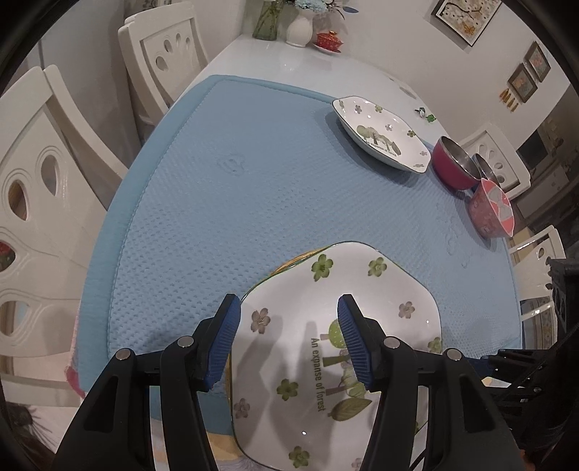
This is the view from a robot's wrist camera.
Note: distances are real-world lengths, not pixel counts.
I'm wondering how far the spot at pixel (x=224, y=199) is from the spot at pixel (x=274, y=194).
2.0 in

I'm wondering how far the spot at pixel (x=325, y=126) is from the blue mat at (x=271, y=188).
6.5 in

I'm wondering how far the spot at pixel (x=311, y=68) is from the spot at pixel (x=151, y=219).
21.9 in

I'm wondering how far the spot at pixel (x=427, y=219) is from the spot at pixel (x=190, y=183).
12.4 in

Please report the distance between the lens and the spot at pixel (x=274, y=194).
8.8 in

